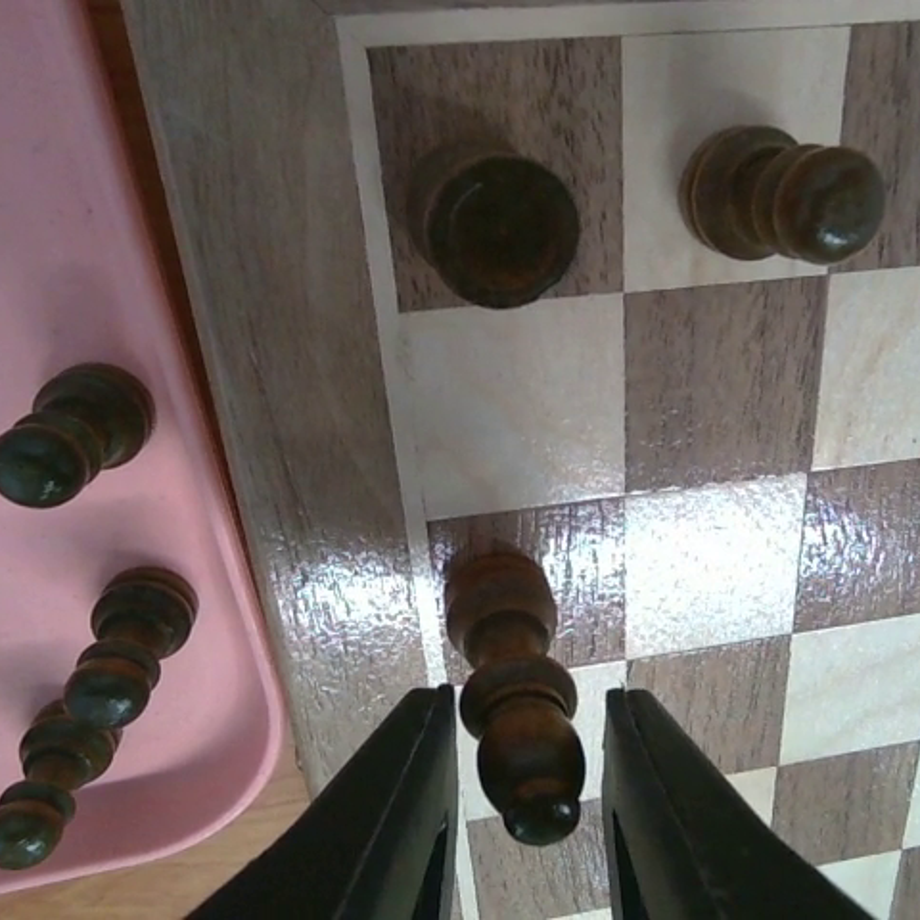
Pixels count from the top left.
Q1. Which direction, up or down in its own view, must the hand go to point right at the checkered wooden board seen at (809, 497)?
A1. For pointing at the checkered wooden board, the required shift in the wrist image is up.

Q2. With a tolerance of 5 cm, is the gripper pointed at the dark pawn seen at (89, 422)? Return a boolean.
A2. false

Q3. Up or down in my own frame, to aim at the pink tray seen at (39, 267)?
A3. To be aimed dead at the pink tray, I should move in my camera view up.

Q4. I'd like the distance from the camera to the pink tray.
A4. The camera sees the pink tray at a depth of 10.7 cm.

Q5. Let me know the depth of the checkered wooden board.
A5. The camera is separated from the checkered wooden board by 11.9 cm.

